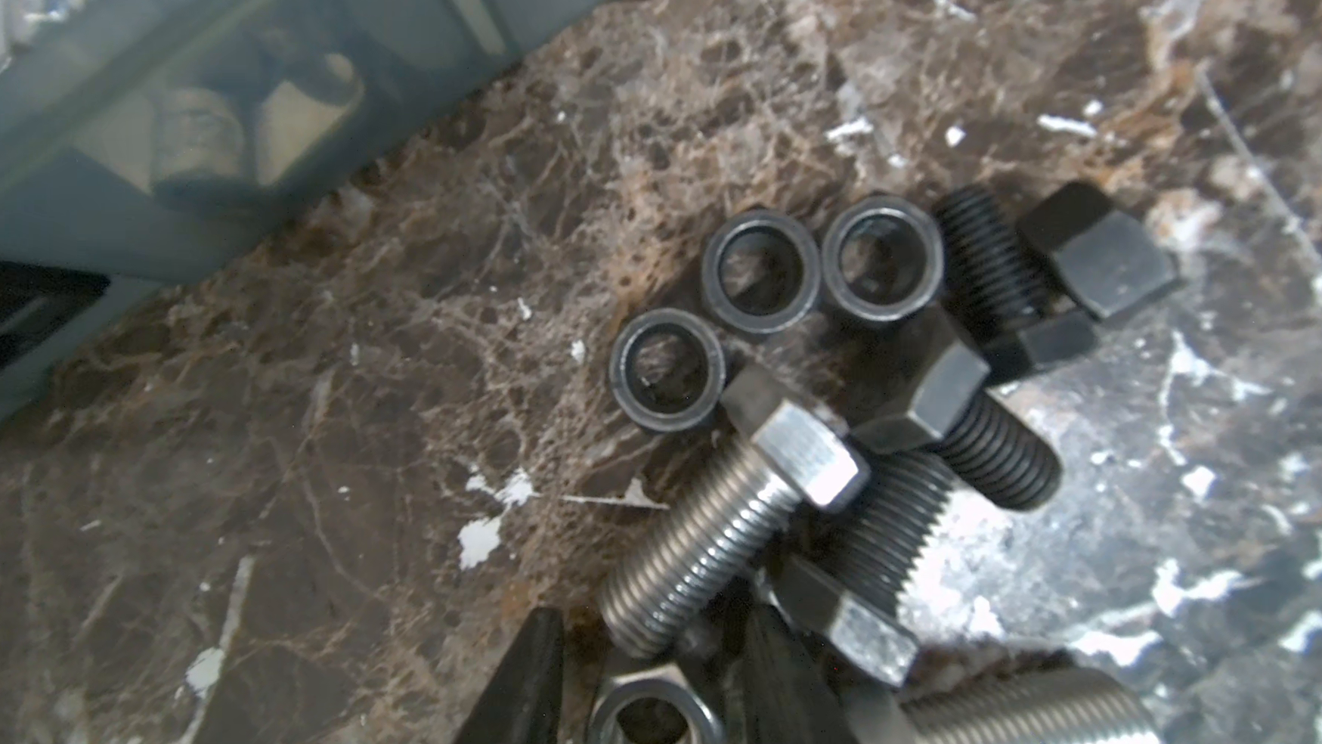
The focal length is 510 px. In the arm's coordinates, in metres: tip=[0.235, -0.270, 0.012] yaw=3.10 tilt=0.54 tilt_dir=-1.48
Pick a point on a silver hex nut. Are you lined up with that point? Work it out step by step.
Silver hex nut: pixel (655, 735)
Where the gripper would land: (649, 642)
Offset right in the image ~ 0.001 m
Offset up in the image ~ -0.017 m
Image right, in the arm's axes = (cos(yaw), sin(yaw)) = (cos(3.10), sin(3.10)) = (-0.999, 0.042)
Image up, in the arm's axes = (-sin(yaw), cos(yaw)) = (-0.042, -0.999)
Move = offset right * image right + offset up * image up = 0.001 * (-0.999, 0.042) + (-0.017) * (-0.042, -0.999) = (0.000, 0.017) m
Goal = tip + move = (0.235, -0.270) + (0.000, 0.017) = (0.235, -0.253) m
Distance to move = sqrt(0.000**2 + 0.017**2) = 0.017 m
Lined up (within 0.02 m)? 0.017 < 0.02, so yes
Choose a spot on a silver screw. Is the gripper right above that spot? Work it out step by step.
Silver screw: pixel (725, 524)
Where the gripper would land: (649, 642)
Offset right in the image ~ 0.013 m
Offset up in the image ~ 0.024 m
Image right, in the arm's axes = (cos(yaw), sin(yaw)) = (cos(3.10), sin(3.10)) = (-0.999, 0.042)
Image up, in the arm's axes = (-sin(yaw), cos(yaw)) = (-0.042, -0.999)
Move = offset right * image right + offset up * image up = 0.013 * (-0.999, 0.042) + 0.024 * (-0.042, -0.999) = (-0.014, -0.023) m
Goal = tip + move = (0.235, -0.270) + (-0.014, -0.023) = (0.221, -0.293) m
Distance to move = sqrt((-0.014)**2 + (-0.023)**2) = 0.027 m
Lined up (within 0.02 m)? 0.027 >= 0.02, so no
